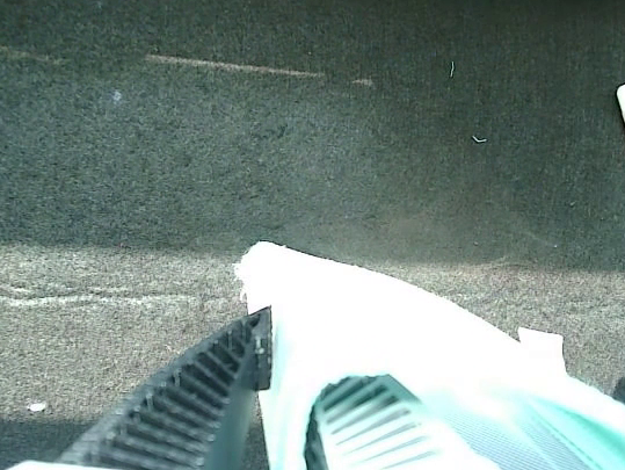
(1) Q: distance between the spot at [246, 251] and the spot at [616, 231] in centimetres? Digits only.
Solution: 17.3
(2) Give the depth of the spot at [434, 81] relative to the camera. Give it in centimetres. Digits only.
Solution: 22.8
(3) Could you estimate how far the spot at [616, 231] is from the camera in centimetres? Digits only.
Solution: 25.0
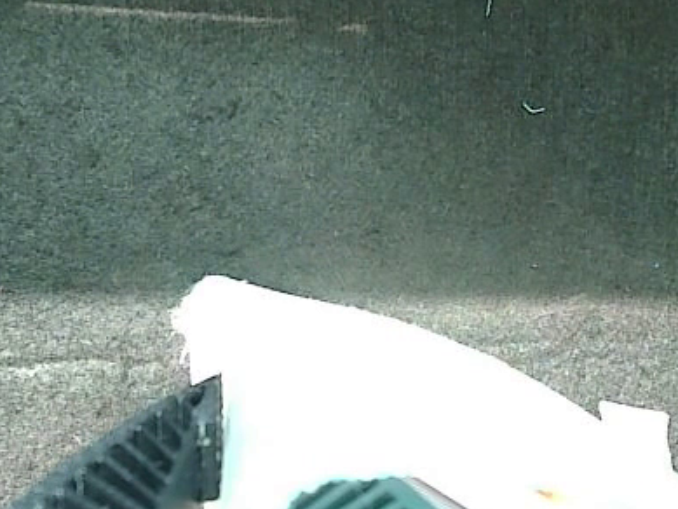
(4) Q: distance between the spot at [67, 427] and the spot at [307, 56] in centimetres? Digits only.
Solution: 12.5
(5) Give the depth of the spot at [32, 211] relative to the camera. Give it in centimetres. Digits only.
Solution: 20.9
(6) Could you estimate how far the spot at [129, 161] is from the camera in centimetres? Digits only.
Solution: 21.1
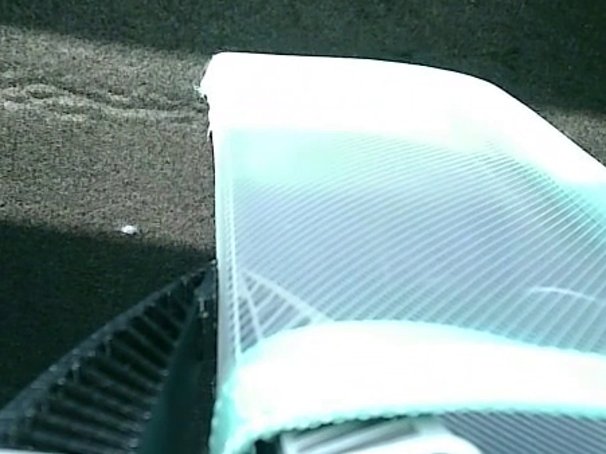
(7) Q: distance between the spot at [100, 251] and the spot at [129, 210] in centimetres? Digits only.
Solution: 2.2
(8) Give the depth of the spot at [6, 43] relative to the camera. Give it in centimetres. Digits only.
Solution: 22.8
(9) Could you estimate how far the spot at [129, 210] is from the camera in centimetres? Digits only.
Solution: 25.2
